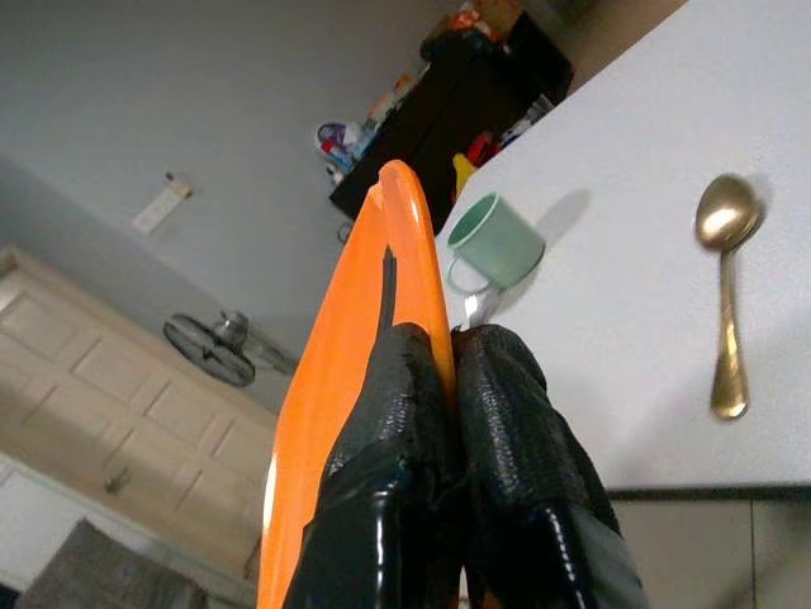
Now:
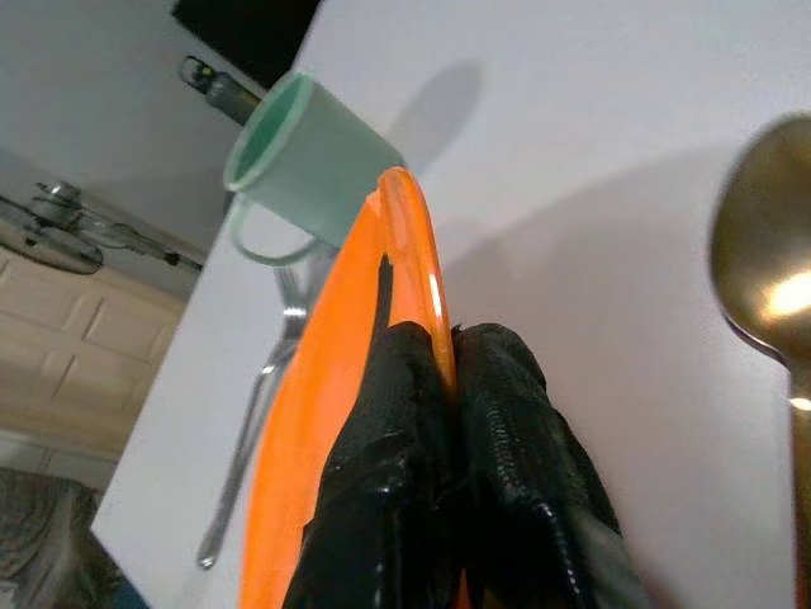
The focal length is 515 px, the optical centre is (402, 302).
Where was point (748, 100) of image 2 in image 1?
[706, 187]
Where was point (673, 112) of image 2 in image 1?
[678, 197]
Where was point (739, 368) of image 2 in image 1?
[699, 271]
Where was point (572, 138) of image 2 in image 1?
[633, 217]
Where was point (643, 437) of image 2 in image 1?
[664, 306]
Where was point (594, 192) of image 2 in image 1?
[644, 234]
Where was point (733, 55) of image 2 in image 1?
[701, 173]
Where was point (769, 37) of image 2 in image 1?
[714, 165]
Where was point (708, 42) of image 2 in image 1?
[693, 170]
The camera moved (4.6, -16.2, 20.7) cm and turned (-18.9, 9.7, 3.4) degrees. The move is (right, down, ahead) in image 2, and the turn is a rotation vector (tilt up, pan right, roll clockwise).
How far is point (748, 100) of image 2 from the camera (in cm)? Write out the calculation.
Same point in image 1: (706, 187)
Lens distortion: small
Corrected for the turn = (706, 187) rotated by (18.9, -9.7, -3.4) degrees = (618, -11)
Disparity in x = 618 - 748 = -130 px
Pixels from centre = 618 - 402 = 216 px
Depth = (focal length * move right - pixels from centre * move ahead) / disparity = (515 * 4.6 - 216 * 20.7) / (-130) = (2369 - 4471.2) / (-130) = -2102.2 / (-130) = 16.2 cm
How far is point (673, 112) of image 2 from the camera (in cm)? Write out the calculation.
Same point in image 1: (678, 197)
Lens distortion: small
Corrected for the turn = (678, 197) rotated by (18.9, -9.7, -3.4) degrees = (590, 0)
Disparity in y = 0 - 112 = -112 px
Pixels from centre = 0 - 302 = -302 px
Depth = (focal length * move down - pixels from centre * move ahead) / disparity = (515 * (-16.2) - (-302) * 20.7) / (-112) = (-8343 - (-6251.4)) / (-112) = -2091.6 / (-112) = 18.7 cm
